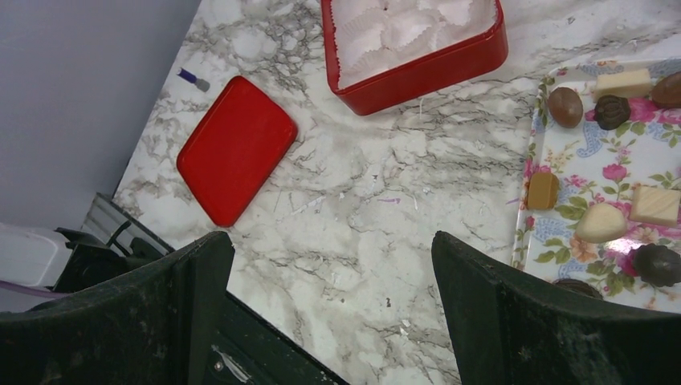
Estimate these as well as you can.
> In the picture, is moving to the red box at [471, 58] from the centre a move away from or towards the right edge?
towards
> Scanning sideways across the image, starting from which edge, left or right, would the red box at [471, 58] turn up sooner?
right
